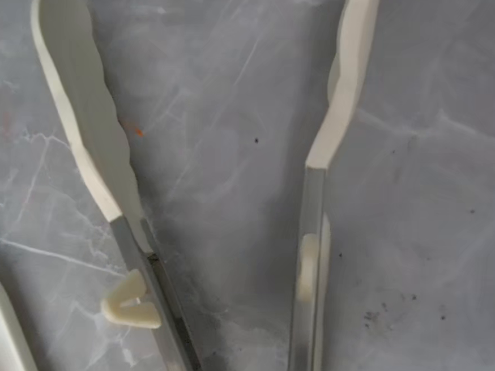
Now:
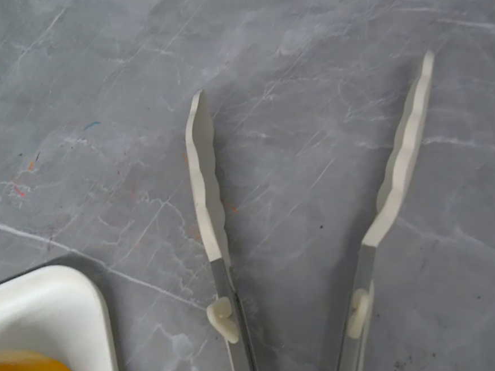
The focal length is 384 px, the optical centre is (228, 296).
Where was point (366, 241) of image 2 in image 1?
[311, 162]
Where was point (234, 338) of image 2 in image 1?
[154, 323]
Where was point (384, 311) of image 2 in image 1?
[347, 247]
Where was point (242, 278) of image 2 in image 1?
[163, 229]
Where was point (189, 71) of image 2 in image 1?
out of view
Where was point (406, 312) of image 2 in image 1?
[376, 245]
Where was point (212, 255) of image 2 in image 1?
[108, 213]
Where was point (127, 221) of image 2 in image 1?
[10, 172]
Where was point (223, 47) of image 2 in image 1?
out of view
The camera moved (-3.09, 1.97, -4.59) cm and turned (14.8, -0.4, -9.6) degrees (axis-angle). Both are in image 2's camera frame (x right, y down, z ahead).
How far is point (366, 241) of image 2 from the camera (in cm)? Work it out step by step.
Match in image 1: (311, 162)
Lens distortion: small, but non-square pixels can throw off triangulation
Estimated depth: about 16.7 cm
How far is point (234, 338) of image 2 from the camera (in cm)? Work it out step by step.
Match in image 1: (154, 323)
Lens distortion: small
Corrected for the turn = (154, 323) rotated by (-14.8, 0.4, 9.6) degrees = (141, 413)
Parallax in x = 141 - 234 = -93 px
Pixels from centre = 141 - 228 = -87 px
Depth = (focal length * move right - pixels from centre * move ahead) / parallax = (384 * (-3.09) - (-87) * (-4.59)) / (-93) = (-1186.56 - 399.33) / (-93) = -1585.89 / (-93) = 17.1 cm
